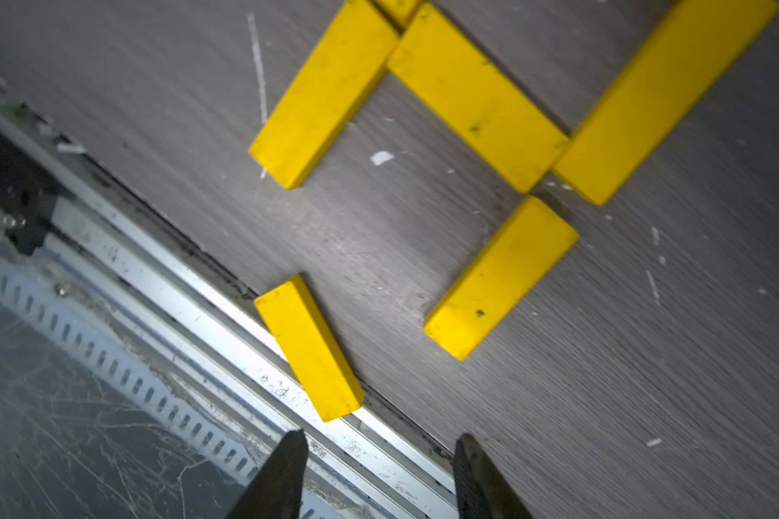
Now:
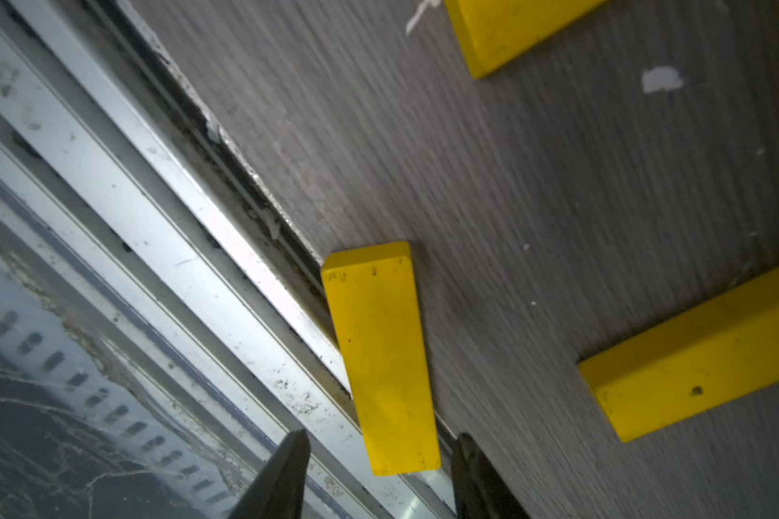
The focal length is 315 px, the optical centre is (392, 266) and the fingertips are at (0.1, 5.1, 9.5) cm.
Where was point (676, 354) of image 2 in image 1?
[454, 293]
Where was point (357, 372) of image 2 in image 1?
[289, 354]
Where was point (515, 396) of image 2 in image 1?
[399, 351]
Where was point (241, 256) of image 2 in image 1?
[227, 308]
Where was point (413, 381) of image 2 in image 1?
[319, 350]
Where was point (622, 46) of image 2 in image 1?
[354, 150]
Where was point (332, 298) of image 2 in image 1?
[263, 314]
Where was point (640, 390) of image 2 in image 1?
[448, 321]
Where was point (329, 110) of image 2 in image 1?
[242, 222]
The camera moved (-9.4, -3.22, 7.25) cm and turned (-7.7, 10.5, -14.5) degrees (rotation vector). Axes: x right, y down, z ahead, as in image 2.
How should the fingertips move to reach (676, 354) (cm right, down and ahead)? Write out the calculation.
Same point in image 1: (454, 293)
Lens distortion: small
With the camera's turn undone = (454, 293) rotated by (7.7, -10.5, 14.5) degrees = (393, 258)
Disparity in x = 393 − 676 = -283 px
Pixels from centre = 393 − 392 = 1 px
Depth = (focal length × move right − pixels from centre × move ahead) / disparity = (315 × (-9.4) − 1 × 7.25) / (-283) = (-2961 − 7.25) / (-283) = -2968.25 / (-283) = 10.5 cm
Right of the camera ≈ 9.5 cm
Down from the camera ≈ 2.7 cm
Offset = (right, down, depth) − fingertips = (9.5, 2.7, 10.5) − (0.1, 5.1, 9.5) = (9.4, -2.4, 1.0) cm
Is that point where the fingertips would close? no
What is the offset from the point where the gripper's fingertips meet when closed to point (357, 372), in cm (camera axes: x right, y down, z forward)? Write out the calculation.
Same point in image 1: (289, 354)
Lens distortion: small
With the camera's turn undone = (289, 354) rotated by (7.7, -10.5, 14.5) degrees = (209, 278)
Disparity in x = 209 − 357 = -148 px
Pixels from centre = 209 − 392 = -183 px
Depth = (focal length × move right − pixels from centre × move ahead) / disparity = (315 × (-9.4) − (-183) × 7.25) / (-148) = (-2961 − (-1326.75)) / (-148) = -1634.25 / (-148) = 11.0 cm
Right of the camera ≈ -1.2 cm
Down from the camera ≈ 3.4 cm
Offset = (right, down, depth) − fingertips = (-1.2, 3.4, 11.0) − (0.1, 5.1, 9.5) = (-1.3, -1.7, 1.5) cm
Is that point where the fingertips would close? no
